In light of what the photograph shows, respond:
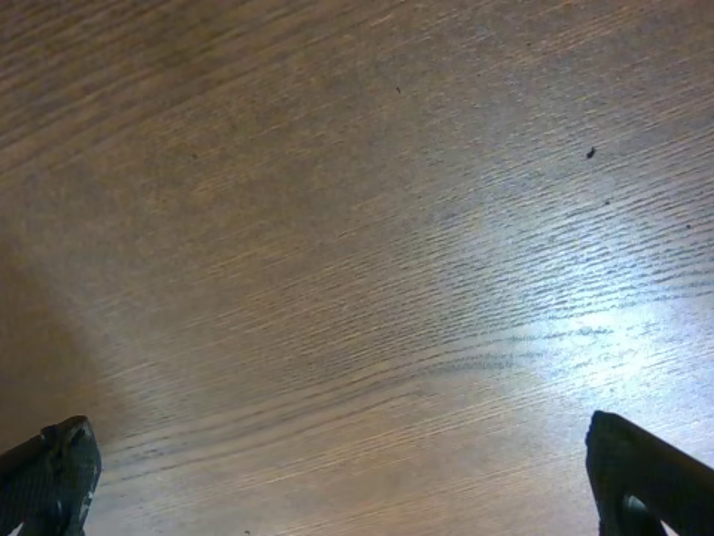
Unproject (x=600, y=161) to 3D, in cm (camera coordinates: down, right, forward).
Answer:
(-4.4, 10.0, 20.4)

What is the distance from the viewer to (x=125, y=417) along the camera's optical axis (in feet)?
0.80

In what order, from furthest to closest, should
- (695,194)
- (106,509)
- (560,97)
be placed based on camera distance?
(106,509), (695,194), (560,97)

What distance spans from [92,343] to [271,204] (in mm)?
113

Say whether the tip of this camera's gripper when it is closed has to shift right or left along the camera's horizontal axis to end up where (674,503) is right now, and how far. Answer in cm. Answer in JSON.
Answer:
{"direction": "right", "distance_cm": 5.3}

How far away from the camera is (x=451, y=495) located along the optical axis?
11.14 inches

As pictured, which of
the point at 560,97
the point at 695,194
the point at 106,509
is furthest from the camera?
the point at 106,509

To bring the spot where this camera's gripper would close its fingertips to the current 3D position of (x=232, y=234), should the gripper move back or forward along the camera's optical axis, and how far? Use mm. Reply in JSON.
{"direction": "forward", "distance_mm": 111}

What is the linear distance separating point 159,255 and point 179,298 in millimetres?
22

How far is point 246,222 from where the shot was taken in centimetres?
20.4

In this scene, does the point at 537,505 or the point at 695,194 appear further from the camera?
the point at 537,505

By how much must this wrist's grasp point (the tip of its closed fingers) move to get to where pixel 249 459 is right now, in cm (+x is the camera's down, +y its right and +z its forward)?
(7.0, -5.4, 16.7)

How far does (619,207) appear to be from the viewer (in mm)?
213

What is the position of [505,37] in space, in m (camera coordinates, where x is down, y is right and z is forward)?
(-0.086, 0.055, 0.182)

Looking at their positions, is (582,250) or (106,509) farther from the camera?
(106,509)

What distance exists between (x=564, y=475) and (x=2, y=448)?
0.31 meters

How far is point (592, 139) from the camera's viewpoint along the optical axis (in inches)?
7.88

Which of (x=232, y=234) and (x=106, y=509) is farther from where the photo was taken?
(x=106, y=509)

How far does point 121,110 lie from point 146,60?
0.87 inches

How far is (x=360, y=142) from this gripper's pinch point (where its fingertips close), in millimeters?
131

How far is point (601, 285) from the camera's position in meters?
0.23

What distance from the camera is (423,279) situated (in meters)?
0.22

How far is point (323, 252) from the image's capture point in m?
0.21

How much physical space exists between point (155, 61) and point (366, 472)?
0.23 meters

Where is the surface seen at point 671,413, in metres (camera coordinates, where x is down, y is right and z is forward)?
(0.077, 0.167, 0.266)

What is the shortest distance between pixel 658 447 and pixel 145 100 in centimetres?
19.0

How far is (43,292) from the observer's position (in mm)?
211
